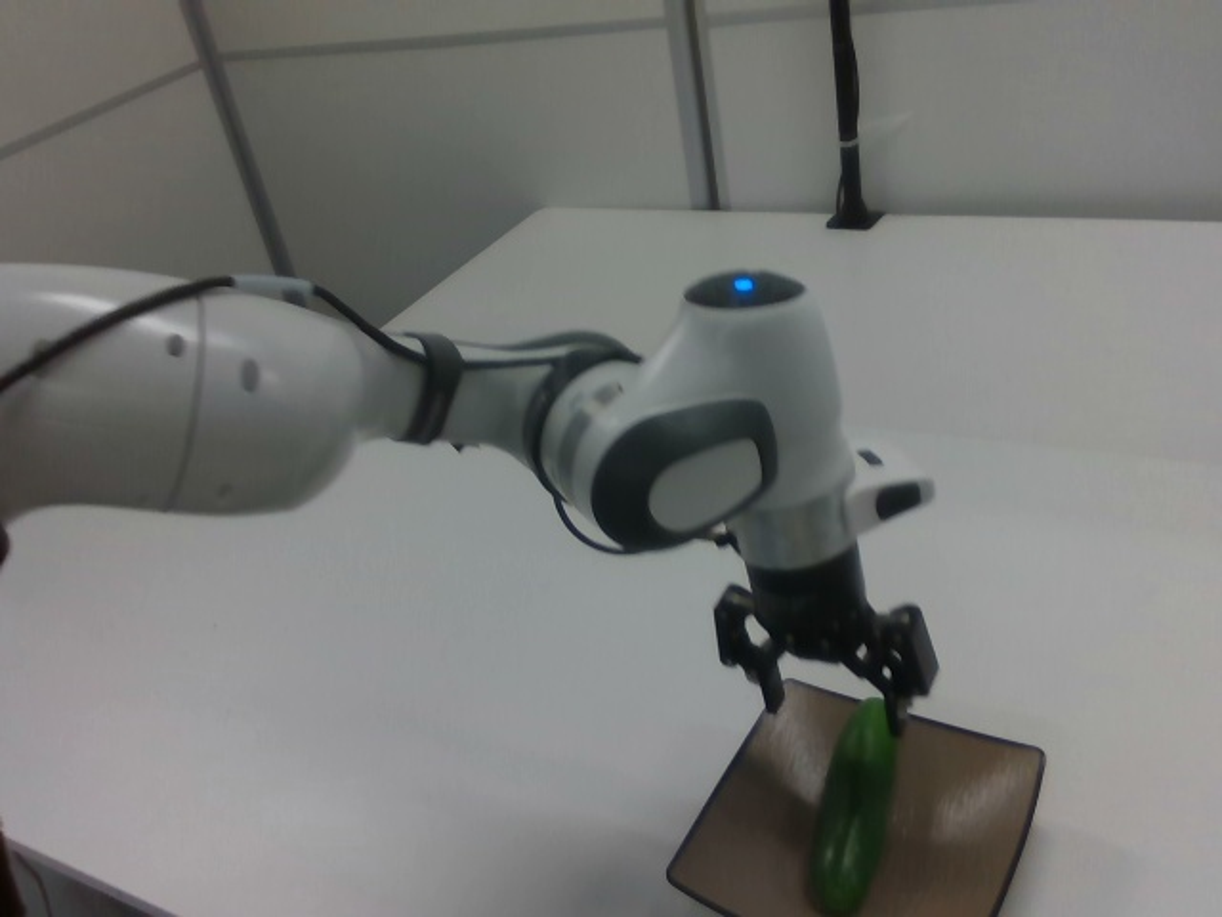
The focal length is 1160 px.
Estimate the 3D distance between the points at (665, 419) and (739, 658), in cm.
27.4
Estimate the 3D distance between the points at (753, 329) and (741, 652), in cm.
29.3
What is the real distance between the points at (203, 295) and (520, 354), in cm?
22.9
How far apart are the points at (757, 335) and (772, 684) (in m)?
0.311
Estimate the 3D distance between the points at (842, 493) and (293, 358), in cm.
34.0
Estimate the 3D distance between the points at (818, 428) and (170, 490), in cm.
35.2
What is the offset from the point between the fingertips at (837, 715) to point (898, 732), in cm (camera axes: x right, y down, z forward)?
3.5, 0.4, -3.6
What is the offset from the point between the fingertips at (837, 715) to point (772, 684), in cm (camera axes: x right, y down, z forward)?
-4.6, -2.0, 0.7
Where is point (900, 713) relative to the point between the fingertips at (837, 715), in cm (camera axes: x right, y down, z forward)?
3.5, -1.1, -4.2
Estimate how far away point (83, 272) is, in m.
0.501
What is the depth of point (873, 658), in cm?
77.7
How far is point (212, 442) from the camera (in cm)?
50.0
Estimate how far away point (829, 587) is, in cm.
72.8
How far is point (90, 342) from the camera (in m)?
0.479
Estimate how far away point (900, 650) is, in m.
0.748
